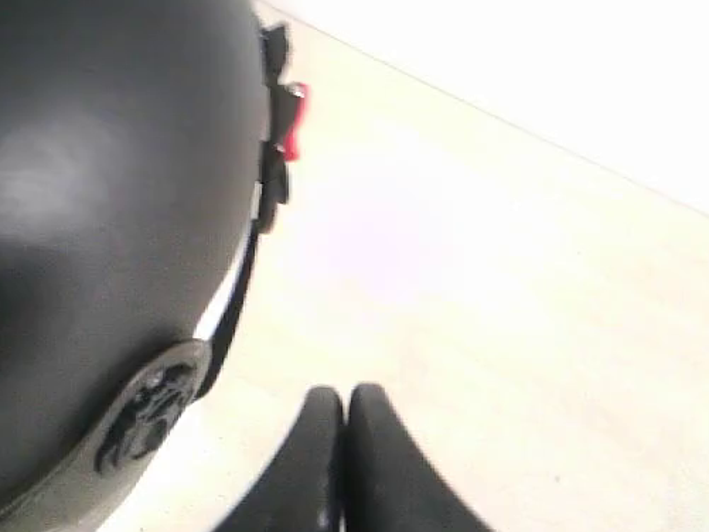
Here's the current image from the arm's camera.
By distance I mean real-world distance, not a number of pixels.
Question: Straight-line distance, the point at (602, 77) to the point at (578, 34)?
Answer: 42 mm

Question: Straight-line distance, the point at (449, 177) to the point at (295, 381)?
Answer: 248 mm

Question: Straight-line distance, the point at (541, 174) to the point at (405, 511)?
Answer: 613 mm

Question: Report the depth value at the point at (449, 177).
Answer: 636 mm

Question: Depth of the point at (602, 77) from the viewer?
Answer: 574 mm

